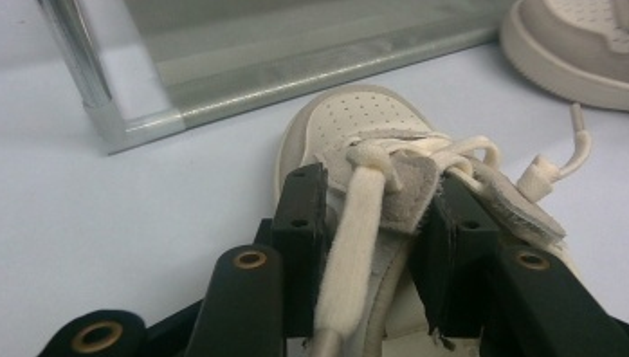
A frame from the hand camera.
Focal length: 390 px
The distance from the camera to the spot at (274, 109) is 205 millimetres.
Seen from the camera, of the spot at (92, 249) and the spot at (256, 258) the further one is the spot at (92, 249).
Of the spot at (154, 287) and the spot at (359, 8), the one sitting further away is the spot at (359, 8).
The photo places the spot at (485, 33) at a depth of 255 millimetres.
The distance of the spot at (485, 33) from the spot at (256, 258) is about 246 millimetres.
